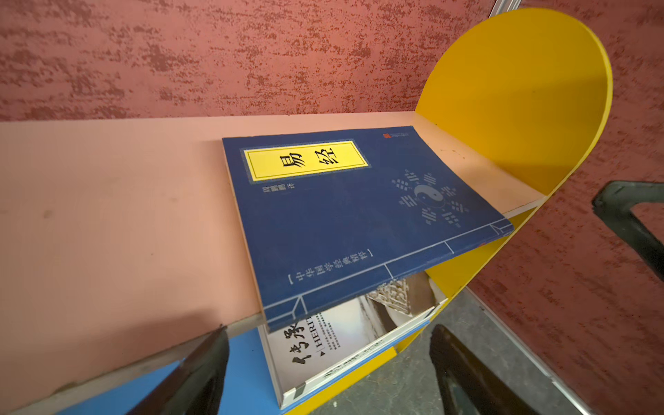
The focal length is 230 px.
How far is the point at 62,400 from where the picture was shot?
0.078 m

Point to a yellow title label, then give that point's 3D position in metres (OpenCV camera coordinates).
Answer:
(310, 160), at (-0.015, -0.032, 0.178)

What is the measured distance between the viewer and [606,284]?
0.469 m

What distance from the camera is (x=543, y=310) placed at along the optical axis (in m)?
0.570

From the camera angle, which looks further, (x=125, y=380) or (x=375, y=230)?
(x=375, y=230)

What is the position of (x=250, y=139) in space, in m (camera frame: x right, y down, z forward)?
(-0.061, -0.049, 0.181)

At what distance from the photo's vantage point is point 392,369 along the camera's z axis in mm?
477

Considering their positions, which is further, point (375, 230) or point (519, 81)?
point (519, 81)

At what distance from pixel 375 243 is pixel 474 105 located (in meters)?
0.252

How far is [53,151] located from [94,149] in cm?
2.1

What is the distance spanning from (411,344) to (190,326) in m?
0.544

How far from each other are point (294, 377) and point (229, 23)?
0.380m

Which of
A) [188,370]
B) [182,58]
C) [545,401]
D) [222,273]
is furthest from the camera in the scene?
[545,401]

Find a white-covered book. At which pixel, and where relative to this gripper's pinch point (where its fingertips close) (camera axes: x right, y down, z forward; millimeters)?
[340,340], offset (14, 108, 198)

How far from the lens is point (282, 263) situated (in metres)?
0.117

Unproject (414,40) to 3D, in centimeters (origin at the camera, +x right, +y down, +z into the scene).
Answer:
(15.5, -28.3, 42.5)

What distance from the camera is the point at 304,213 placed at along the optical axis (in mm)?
141

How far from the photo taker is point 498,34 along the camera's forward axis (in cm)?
25.1

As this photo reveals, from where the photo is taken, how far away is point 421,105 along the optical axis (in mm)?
349
